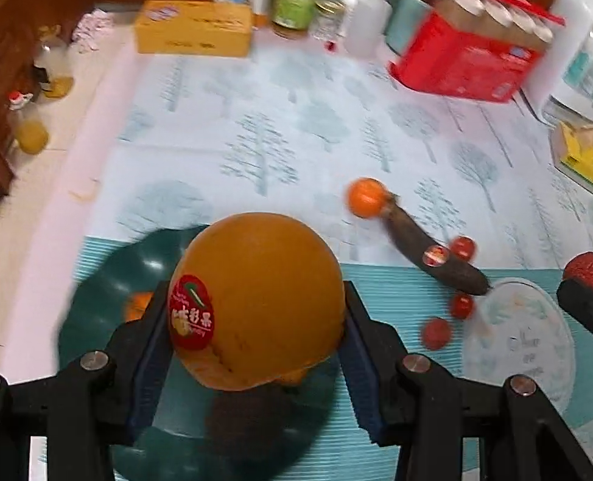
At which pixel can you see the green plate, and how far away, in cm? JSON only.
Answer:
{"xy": [106, 289], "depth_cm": 29.8}

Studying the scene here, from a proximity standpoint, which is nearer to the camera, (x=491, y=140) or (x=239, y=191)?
(x=239, y=191)

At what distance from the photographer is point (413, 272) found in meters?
0.398

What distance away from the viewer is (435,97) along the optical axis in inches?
22.73

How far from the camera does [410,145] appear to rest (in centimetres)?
49.9

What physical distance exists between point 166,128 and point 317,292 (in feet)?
1.287

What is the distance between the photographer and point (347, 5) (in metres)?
0.550

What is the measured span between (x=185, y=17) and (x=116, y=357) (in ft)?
1.837

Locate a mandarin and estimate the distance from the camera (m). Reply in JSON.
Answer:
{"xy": [365, 196], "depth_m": 0.394}

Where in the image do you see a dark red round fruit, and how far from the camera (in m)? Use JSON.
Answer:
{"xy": [436, 333], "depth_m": 0.340}

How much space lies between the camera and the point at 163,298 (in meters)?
0.104

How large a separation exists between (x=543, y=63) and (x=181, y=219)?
2.380 feet

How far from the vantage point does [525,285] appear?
423mm

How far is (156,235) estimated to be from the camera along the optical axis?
32.5cm

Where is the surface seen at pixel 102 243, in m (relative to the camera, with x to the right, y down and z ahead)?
(-0.191, 0.007, 0.336)

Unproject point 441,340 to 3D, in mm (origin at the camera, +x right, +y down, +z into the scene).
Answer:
(143, 99, 339)

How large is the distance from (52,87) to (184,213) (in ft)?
4.785

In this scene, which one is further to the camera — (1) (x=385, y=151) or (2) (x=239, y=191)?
(1) (x=385, y=151)

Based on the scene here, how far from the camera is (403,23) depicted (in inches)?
22.66

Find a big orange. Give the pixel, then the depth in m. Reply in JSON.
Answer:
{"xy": [258, 301], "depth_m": 0.093}

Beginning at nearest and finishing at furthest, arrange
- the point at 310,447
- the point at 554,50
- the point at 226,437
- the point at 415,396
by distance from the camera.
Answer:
the point at 415,396
the point at 226,437
the point at 310,447
the point at 554,50

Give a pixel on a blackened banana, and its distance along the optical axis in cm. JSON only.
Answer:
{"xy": [435, 262], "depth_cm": 37.6}
